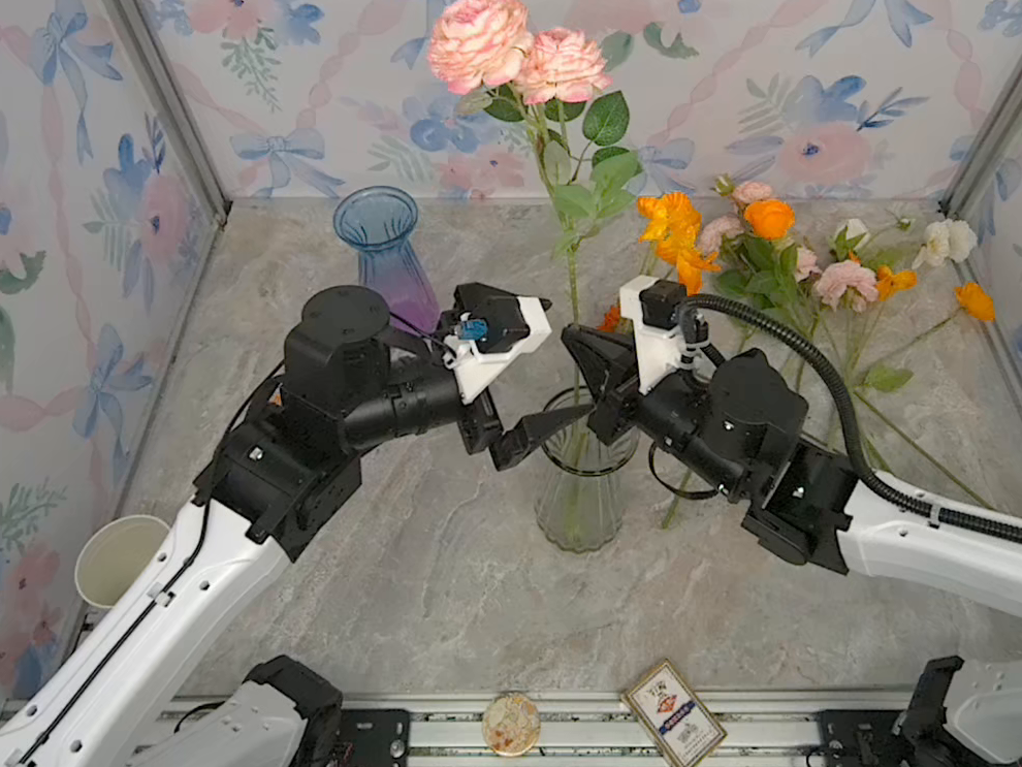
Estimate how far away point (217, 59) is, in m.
1.062
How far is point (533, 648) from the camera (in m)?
0.822
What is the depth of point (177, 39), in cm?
103.5
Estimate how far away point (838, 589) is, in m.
0.862
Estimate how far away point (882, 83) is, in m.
1.103
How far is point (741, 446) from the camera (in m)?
0.566
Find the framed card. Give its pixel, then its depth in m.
(678, 721), 0.762 m
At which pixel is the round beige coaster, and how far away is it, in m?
(511, 723), 0.775 m
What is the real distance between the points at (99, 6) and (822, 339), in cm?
102.9
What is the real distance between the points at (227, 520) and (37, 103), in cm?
61.2
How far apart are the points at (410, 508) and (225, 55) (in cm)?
66.0
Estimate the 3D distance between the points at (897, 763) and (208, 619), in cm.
67.2
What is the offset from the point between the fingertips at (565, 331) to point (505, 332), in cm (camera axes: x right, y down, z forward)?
-4.5, -1.2, -20.5
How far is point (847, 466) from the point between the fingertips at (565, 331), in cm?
26.3
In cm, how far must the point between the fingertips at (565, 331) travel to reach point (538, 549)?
31.5
